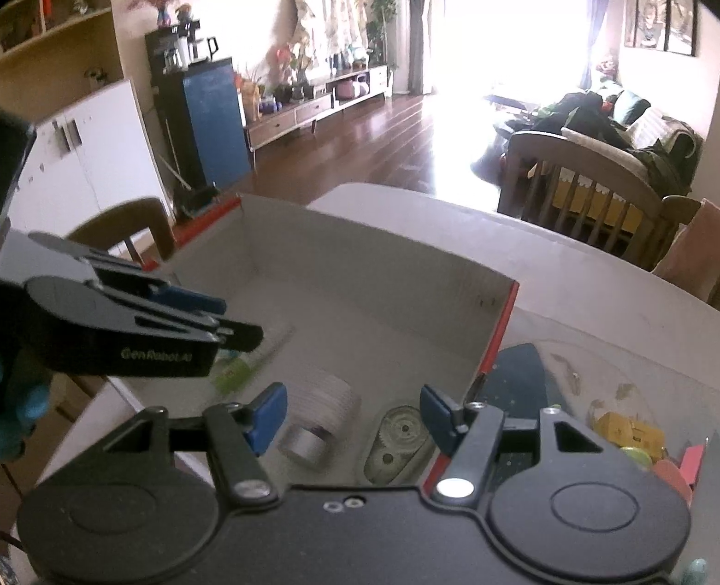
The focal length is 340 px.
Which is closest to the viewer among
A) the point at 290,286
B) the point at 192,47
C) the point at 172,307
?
the point at 172,307

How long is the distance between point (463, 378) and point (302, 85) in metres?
3.01

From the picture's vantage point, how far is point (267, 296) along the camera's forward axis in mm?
369

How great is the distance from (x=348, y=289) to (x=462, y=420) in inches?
9.76

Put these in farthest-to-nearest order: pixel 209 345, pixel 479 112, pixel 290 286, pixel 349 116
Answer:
pixel 349 116
pixel 479 112
pixel 290 286
pixel 209 345

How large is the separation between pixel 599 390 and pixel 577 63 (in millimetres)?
4602

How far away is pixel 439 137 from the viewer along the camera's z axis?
2787mm

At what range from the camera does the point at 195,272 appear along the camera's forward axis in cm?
30.7

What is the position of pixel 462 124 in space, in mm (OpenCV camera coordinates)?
(1041, -1720, 3087)

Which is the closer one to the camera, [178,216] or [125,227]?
[125,227]

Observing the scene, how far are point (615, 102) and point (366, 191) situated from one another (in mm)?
3163

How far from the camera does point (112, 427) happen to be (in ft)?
0.83

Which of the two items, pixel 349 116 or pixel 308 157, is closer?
pixel 308 157

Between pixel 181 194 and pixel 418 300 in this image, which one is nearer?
pixel 418 300

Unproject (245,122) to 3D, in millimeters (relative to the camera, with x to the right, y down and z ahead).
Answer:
(-822, -1245, 2171)

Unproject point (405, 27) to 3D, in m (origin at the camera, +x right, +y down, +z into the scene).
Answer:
(0.592, -3.404, 3.394)

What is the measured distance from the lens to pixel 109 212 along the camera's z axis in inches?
19.82

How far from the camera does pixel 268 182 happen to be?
2.23m

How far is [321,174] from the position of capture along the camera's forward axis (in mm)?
2279

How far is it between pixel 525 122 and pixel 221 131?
2.02m

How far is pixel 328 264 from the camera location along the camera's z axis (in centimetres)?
32.5

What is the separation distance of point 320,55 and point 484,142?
5.807 feet

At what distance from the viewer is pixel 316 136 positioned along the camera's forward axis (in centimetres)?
286.1
